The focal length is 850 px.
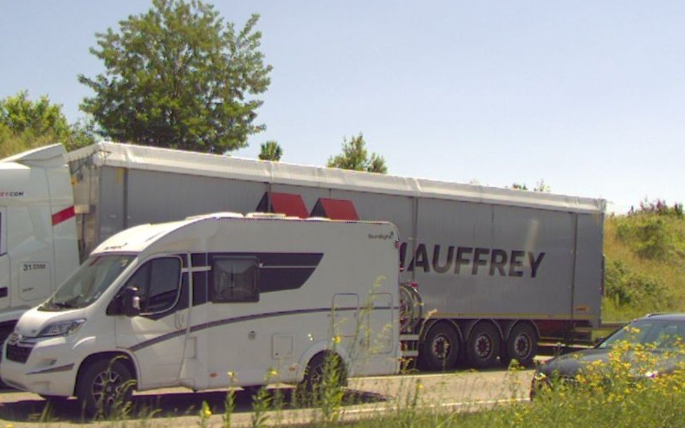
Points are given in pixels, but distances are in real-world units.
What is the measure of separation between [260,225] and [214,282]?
1.10m

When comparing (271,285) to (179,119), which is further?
(179,119)

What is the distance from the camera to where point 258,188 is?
1613 centimetres

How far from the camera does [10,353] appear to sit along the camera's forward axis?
1096 cm

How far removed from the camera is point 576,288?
22.0 metres

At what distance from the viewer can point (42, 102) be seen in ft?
129

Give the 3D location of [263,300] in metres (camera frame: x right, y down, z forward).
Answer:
(-1.12, 1.16, 11.96)

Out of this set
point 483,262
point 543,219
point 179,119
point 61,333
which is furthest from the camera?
point 179,119

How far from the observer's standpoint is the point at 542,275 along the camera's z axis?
21.2 m

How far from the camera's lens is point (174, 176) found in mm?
14977

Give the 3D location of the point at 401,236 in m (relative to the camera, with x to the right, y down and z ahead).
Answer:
(0.87, 0.36, 13.54)

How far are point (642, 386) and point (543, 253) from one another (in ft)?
55.4

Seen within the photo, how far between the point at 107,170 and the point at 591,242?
13.1 m

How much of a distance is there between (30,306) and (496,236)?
12.0 metres

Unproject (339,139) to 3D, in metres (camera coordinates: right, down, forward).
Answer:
(-0.25, -3.41, 42.49)

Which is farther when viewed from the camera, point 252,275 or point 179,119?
point 179,119

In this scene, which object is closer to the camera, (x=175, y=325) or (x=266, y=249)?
(x=175, y=325)

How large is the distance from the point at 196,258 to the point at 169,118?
2426 centimetres

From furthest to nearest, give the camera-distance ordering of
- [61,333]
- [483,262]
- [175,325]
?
[483,262], [175,325], [61,333]

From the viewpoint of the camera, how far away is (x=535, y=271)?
21.1m

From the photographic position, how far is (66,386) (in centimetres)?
1024

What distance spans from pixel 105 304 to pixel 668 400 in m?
7.48

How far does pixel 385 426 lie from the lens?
13.6 feet
